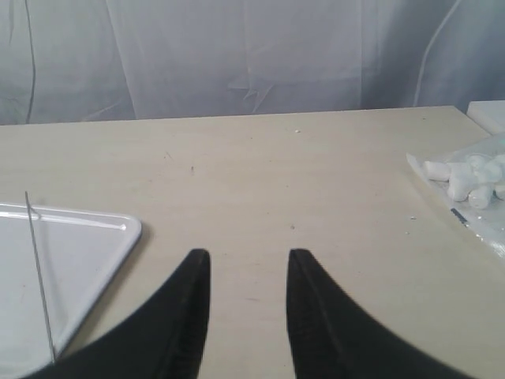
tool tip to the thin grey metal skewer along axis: 32.2 cm
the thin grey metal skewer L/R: left
